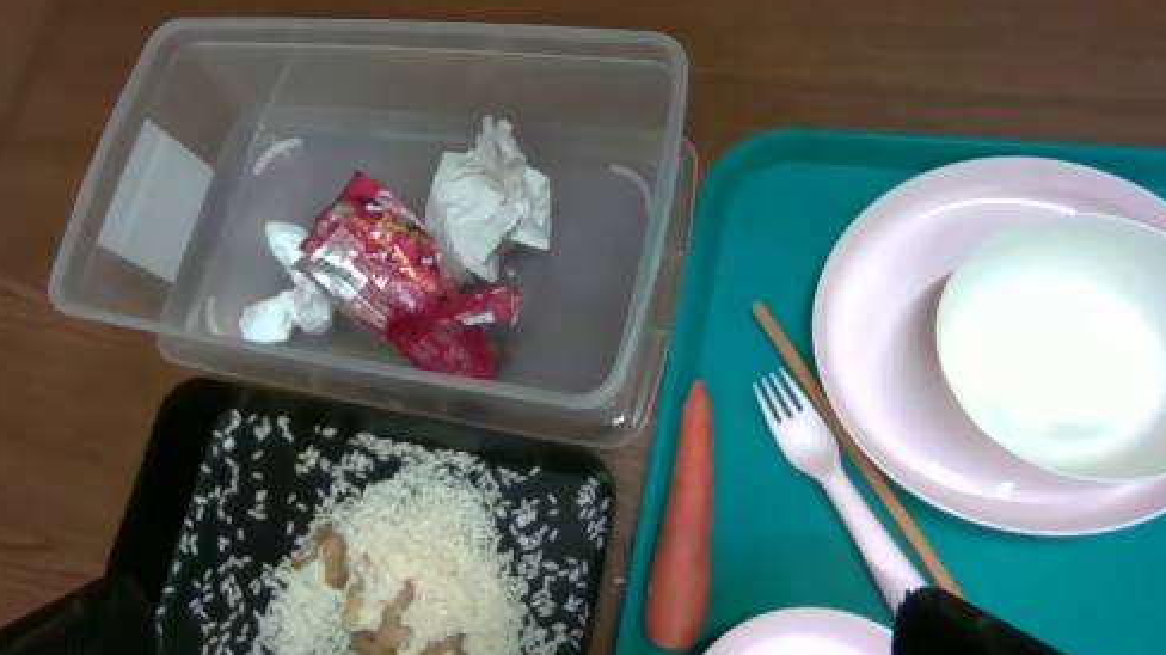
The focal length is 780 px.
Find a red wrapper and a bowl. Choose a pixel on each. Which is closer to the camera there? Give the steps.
Red wrapper: pixel (385, 271), depth ≈ 42.7 cm
Bowl: pixel (1085, 343), depth ≈ 36.8 cm
Comparison: 36.8 < 42.7
Closer to the camera: bowl
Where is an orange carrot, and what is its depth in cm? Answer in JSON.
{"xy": [679, 512], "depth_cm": 37.6}
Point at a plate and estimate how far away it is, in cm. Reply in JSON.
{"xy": [880, 319], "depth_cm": 39.4}
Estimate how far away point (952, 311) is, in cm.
36.7
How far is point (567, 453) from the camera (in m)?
0.42
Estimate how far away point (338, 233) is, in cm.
42.3
